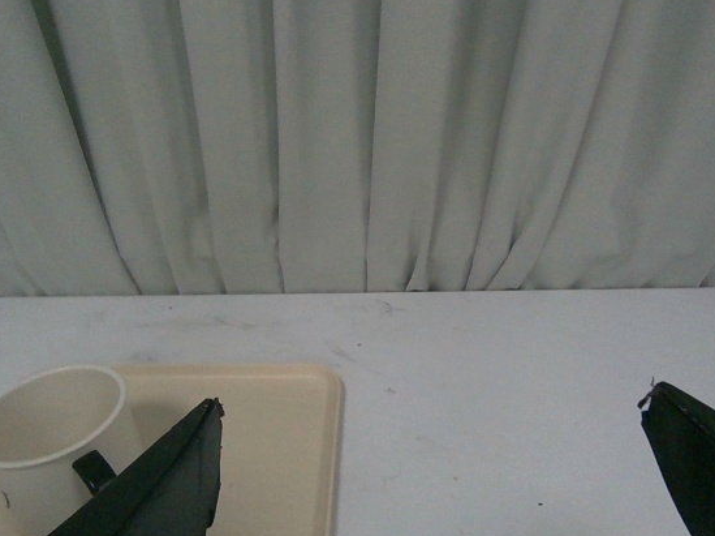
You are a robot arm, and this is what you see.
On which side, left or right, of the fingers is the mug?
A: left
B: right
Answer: A
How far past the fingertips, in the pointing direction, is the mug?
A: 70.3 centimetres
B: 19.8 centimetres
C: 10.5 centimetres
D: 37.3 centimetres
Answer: B
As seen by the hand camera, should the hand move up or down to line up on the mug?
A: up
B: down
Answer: B
